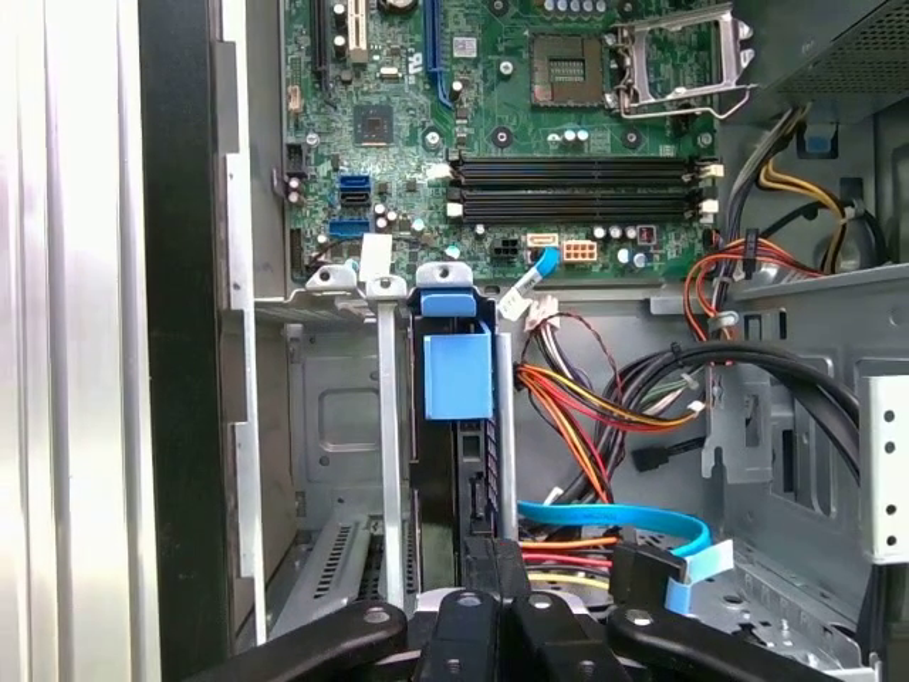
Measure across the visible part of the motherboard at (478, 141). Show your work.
True size: about 24.2 cm
Edge pixels: (286, 141), (713, 141)
Size in pixels = 713 - 286 = 427 px
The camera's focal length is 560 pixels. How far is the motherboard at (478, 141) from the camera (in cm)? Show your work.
Distance = focal length * true size / size in pixels = 560 * 24.2 / 427 = 31.7 cm
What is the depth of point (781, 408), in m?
0.283
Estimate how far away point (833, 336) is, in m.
0.238
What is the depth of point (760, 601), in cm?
23.6
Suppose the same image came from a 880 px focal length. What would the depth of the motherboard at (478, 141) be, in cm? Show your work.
Distance = focal length * true size / size in pixels = 880 * 24.2 / 427 = 49.9 cm
